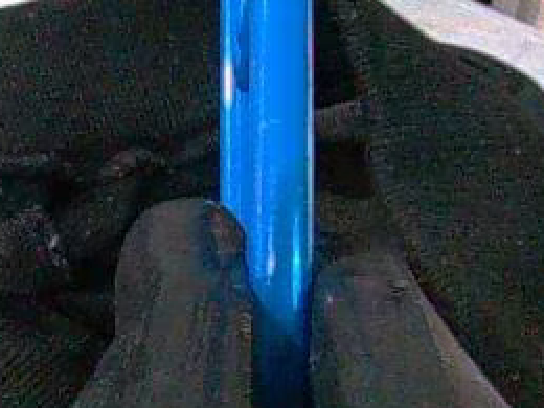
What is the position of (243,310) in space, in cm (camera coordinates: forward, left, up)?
(7.6, 0.3, -1.0)

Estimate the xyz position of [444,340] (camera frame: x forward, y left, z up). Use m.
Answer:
(0.075, -0.015, -0.012)

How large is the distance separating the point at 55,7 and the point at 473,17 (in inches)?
27.01

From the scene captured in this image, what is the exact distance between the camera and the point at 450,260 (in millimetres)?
143

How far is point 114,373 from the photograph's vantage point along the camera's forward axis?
0.071 metres

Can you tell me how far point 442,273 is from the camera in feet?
0.462

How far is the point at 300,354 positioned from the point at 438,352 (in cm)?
1.6

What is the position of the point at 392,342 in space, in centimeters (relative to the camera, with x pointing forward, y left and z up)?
(7.2, -1.0, -1.2)

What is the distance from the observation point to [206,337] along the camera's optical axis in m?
0.071

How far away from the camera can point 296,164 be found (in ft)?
0.291

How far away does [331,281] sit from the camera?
81mm

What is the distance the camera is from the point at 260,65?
0.302 ft

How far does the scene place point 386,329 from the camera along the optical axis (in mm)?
73

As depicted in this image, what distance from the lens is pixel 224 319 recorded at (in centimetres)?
7.3
